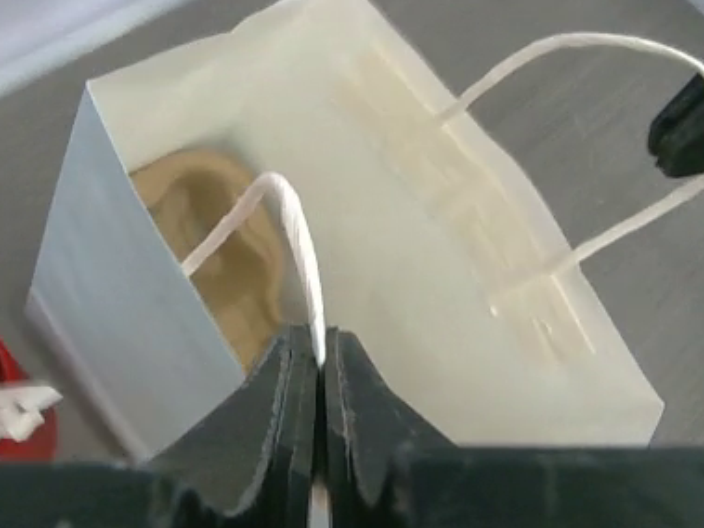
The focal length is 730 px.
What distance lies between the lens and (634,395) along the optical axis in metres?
0.28

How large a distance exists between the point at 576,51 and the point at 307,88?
50.4 centimetres

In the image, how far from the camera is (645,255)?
0.67 m

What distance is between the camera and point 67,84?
61.2 centimetres

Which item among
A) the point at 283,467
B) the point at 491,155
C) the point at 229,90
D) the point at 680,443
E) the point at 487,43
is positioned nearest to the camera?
the point at 283,467

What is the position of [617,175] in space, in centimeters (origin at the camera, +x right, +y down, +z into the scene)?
(25.2, -8.4, 69.8)

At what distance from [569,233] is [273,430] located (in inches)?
24.07

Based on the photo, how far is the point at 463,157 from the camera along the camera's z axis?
0.30m

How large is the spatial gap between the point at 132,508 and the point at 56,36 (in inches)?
26.88

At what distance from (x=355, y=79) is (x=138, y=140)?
9.7 cm

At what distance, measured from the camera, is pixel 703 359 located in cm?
64.4

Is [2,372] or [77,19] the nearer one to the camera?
[2,372]

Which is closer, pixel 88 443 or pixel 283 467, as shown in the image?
pixel 283 467

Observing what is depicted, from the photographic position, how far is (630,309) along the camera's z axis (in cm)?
64.7

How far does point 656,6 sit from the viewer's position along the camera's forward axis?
0.79m

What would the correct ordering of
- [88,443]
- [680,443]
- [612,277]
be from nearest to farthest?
[88,443] → [680,443] → [612,277]

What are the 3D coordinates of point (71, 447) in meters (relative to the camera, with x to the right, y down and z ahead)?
(-0.198, 0.129, 0.510)

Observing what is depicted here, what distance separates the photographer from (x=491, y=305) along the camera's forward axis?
0.34 meters

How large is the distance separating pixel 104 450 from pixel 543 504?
1.735 ft

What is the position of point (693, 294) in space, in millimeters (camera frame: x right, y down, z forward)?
(309, 28, 666)

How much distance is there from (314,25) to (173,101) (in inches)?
2.63

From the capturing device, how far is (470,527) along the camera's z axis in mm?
33

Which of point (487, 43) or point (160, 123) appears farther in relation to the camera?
point (487, 43)
